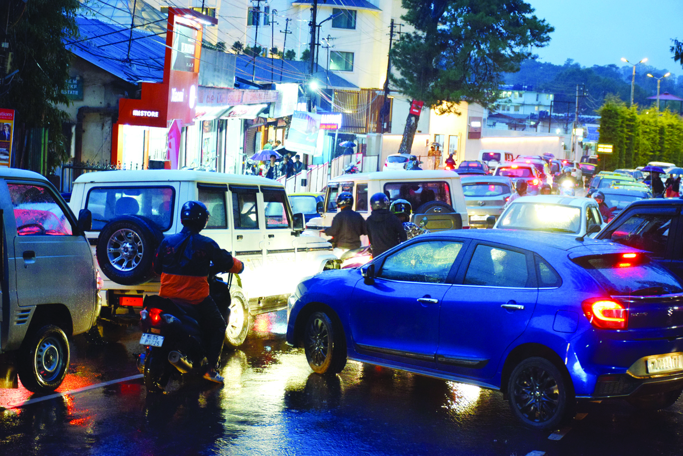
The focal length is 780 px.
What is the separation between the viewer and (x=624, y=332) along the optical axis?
583cm

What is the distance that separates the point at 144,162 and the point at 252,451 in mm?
19170

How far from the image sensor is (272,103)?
34000 mm

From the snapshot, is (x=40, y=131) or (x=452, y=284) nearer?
(x=452, y=284)

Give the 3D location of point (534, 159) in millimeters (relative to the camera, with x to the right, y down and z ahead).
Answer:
(11832, -4230, 47750)

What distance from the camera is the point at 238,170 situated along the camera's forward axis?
35.7 m

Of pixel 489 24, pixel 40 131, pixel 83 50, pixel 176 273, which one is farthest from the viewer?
pixel 489 24

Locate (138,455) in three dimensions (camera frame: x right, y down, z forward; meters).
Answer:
(-1.40, 1.56, 5.36)

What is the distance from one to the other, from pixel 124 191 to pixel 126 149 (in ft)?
46.7

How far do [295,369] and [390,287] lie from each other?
1567mm

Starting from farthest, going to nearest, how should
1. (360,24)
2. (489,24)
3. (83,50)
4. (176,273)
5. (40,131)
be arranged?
(360,24) > (489,24) > (83,50) > (40,131) > (176,273)

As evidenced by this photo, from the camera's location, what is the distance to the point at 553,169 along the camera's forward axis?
2151 inches

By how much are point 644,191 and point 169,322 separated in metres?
20.5

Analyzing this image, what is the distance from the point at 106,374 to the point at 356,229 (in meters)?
5.15

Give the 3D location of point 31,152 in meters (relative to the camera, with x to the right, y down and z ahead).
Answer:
(-6.01, -1.47, 15.11)

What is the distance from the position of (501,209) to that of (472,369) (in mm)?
15043

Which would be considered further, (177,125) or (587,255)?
(177,125)

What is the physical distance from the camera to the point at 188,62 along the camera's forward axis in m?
23.0

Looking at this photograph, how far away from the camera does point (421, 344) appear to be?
6.93 meters

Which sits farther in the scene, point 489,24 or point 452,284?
point 489,24

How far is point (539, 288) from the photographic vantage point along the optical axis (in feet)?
20.5

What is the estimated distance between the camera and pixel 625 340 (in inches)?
229

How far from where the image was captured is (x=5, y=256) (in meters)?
6.24
